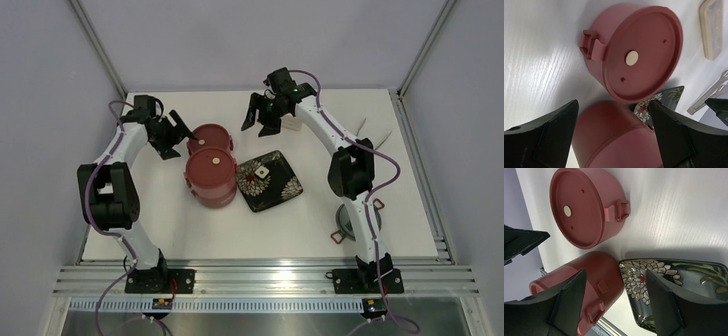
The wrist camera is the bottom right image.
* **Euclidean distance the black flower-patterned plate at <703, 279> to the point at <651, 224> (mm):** 120
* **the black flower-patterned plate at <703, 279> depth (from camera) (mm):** 204
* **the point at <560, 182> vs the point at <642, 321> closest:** point at <560, 182>
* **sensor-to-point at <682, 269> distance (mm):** 223
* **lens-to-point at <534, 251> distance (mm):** 667
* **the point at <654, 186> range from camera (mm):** 213
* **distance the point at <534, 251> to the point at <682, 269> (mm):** 678
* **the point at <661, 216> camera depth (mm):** 226
